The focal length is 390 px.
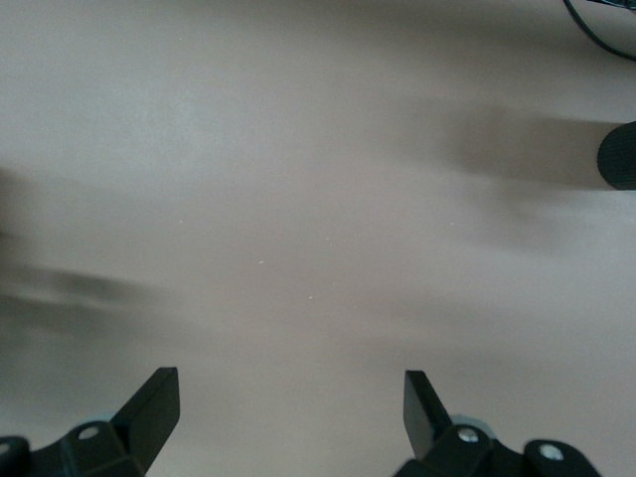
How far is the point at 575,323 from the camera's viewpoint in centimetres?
58.0

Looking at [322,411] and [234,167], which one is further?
[322,411]

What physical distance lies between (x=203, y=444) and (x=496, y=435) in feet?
1.512

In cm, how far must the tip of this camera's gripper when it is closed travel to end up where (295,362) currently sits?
44.0

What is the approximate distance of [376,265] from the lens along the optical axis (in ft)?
1.865

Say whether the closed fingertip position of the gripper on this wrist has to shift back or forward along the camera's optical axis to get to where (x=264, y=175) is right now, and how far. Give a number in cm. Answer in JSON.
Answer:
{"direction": "forward", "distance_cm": 39.0}

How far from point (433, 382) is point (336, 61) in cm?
49.6

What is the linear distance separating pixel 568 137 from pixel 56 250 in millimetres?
767

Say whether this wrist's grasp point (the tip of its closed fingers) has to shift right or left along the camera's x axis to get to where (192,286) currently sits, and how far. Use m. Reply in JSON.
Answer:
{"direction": "left", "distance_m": 0.180}

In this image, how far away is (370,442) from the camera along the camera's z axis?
60.0 centimetres

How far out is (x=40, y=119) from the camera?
543mm

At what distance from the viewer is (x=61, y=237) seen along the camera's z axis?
1.845 feet

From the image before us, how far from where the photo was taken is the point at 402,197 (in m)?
0.557

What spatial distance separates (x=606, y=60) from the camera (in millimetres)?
537

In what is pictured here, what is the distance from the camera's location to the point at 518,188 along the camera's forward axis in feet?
1.826

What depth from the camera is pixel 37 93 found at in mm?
539

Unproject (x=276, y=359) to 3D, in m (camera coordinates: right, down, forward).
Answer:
(-0.067, 0.181, 0.584)

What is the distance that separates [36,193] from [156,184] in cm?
17.8

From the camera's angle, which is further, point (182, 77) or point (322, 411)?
point (322, 411)

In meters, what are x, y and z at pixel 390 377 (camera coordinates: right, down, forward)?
(0.106, 0.210, 0.588)

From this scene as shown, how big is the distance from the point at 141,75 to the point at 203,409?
504 millimetres

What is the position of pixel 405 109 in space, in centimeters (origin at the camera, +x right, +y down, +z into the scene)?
(12.1, -18.5, 54.4)

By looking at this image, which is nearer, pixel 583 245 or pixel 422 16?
pixel 422 16

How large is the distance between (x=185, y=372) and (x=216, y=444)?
12.7cm

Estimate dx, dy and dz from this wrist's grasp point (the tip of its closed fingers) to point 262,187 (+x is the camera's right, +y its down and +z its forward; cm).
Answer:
(-7.2, -13.6, 39.1)
